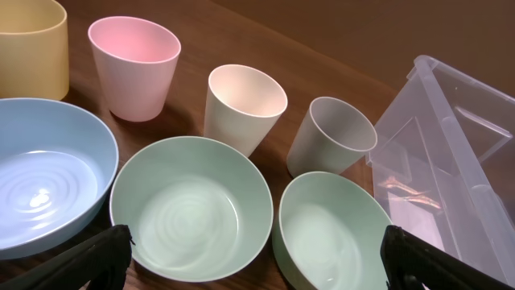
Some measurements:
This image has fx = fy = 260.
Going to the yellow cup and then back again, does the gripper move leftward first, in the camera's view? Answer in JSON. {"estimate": "yes"}
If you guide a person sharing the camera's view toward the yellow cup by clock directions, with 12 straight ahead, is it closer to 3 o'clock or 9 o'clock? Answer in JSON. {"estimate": "9 o'clock"}
